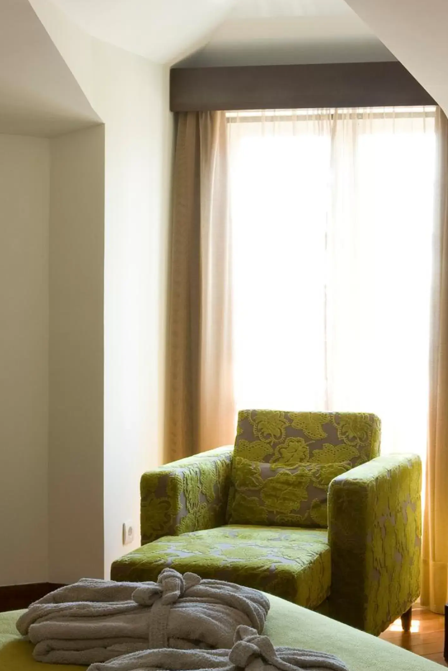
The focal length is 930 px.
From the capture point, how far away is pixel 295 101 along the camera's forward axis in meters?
4.19

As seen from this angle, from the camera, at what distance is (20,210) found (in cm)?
411

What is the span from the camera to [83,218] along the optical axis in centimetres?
398

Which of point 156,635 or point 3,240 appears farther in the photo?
point 3,240

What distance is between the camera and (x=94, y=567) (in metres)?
3.94

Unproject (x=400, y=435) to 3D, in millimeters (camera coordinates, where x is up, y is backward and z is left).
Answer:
(-443, -4130, -785)

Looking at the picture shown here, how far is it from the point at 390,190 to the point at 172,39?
1.17 metres

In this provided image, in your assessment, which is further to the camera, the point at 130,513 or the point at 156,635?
the point at 130,513

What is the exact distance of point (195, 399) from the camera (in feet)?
14.6

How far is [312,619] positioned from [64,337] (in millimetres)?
2245

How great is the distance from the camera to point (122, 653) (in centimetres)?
179

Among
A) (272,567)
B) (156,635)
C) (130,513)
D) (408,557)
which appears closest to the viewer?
(156,635)

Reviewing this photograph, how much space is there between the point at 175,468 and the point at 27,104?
1.53 meters

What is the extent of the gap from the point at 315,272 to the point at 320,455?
0.94 meters

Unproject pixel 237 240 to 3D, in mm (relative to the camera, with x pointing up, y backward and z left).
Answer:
(445, -4380, -64)

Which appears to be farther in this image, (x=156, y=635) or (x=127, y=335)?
(x=127, y=335)

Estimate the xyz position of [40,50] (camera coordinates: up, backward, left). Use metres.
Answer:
(1.00, -3.29, 0.65)

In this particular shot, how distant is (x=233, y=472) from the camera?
381 centimetres

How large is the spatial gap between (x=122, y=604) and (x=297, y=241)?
2659 millimetres

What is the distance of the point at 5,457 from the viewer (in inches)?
161

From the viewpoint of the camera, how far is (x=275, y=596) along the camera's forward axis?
2.66 meters

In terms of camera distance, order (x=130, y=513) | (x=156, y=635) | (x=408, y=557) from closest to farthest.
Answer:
(x=156, y=635) → (x=408, y=557) → (x=130, y=513)

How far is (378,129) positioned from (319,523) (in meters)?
1.79
